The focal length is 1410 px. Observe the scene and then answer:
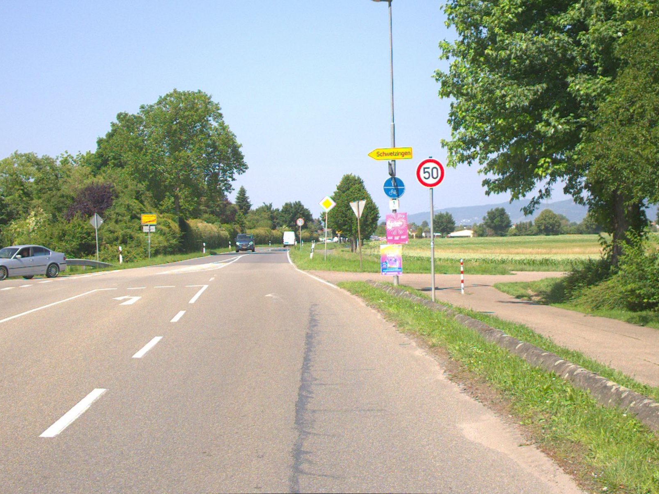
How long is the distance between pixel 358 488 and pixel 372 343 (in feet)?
31.8

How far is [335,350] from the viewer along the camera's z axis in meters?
17.0

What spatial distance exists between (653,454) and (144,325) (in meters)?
12.9

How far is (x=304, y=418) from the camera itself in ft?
36.4

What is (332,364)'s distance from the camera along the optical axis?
15254 mm

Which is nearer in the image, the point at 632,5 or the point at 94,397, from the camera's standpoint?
the point at 94,397

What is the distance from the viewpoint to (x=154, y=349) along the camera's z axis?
55.1ft

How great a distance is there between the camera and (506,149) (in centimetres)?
3474

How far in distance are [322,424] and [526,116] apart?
2222 cm

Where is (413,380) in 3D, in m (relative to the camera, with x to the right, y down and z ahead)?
(0.82, 1.29, 13.72)

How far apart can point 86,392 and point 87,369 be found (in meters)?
1.97

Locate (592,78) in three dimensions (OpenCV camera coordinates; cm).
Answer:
(580, -369, 3113)

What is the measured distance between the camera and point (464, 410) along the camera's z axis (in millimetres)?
11525

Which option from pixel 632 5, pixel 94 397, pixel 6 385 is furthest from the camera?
pixel 632 5

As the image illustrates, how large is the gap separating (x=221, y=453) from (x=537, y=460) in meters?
2.05

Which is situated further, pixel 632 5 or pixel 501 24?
pixel 501 24

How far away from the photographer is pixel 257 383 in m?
13.3

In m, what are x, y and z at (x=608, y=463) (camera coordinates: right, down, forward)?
(1.69, 1.30, 8.54)

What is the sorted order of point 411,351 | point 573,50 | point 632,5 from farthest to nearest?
point 573,50 > point 632,5 > point 411,351

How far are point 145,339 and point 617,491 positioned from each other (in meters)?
10.9

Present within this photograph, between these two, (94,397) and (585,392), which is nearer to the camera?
(585,392)

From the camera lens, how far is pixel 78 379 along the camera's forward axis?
1364 cm

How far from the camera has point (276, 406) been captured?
38.7 ft
